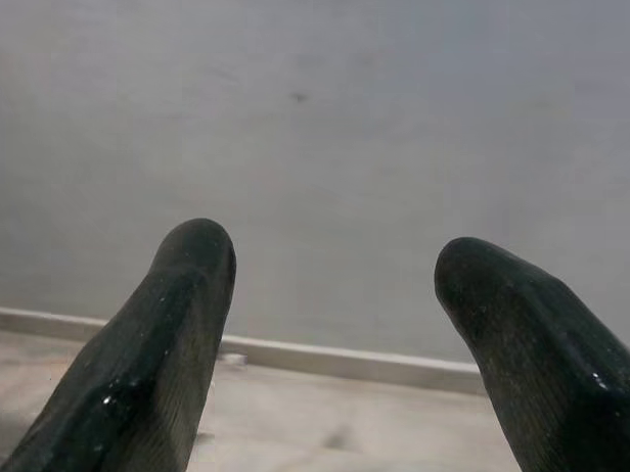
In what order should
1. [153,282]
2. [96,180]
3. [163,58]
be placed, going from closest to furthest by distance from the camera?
[153,282]
[163,58]
[96,180]

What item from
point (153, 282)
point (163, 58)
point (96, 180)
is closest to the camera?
point (153, 282)

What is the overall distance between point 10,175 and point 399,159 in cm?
74.9

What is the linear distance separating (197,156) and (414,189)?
385 mm

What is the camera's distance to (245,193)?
0.757 meters

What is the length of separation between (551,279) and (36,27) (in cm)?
89.4

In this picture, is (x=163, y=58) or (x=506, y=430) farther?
(x=163, y=58)

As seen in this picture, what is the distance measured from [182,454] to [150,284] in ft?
0.095

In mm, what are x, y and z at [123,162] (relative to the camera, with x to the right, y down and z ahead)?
(-354, -135, 766)

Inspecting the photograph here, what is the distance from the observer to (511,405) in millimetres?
72

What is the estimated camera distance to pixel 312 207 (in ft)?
2.454

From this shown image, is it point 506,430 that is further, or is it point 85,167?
point 85,167

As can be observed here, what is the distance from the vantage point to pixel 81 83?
0.723 meters

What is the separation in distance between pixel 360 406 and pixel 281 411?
0.171 m

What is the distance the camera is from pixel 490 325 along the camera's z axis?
80 mm

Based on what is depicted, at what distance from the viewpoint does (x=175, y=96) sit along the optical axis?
712 mm

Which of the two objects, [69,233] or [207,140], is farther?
[69,233]

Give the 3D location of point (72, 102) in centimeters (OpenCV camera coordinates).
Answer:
(-43.2, -23.7, 73.5)

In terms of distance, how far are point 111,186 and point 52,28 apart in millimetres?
281

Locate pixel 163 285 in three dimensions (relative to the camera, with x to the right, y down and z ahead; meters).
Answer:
(-0.025, 0.008, 0.068)

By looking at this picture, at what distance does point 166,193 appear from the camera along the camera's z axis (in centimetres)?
78.3

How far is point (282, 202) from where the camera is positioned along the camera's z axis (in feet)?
2.472

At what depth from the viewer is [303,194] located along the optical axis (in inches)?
29.10
